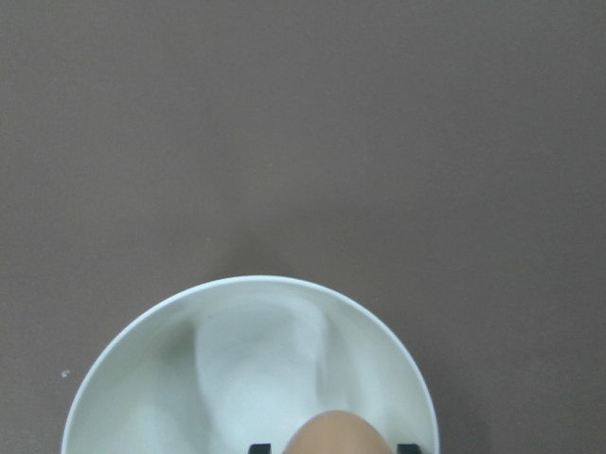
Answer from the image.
Seen from the camera, the surface at (x=153, y=98) lies at a depth of 180 millimetres.
The surface at (x=583, y=427) appears at a camera distance of 194 millimetres.
Straight-line distance, the surface at (x=504, y=63) to the surface at (x=527, y=427): 159 millimetres.
The distance from the camera to the surface at (x=503, y=37) comes out to 191 millimetres.
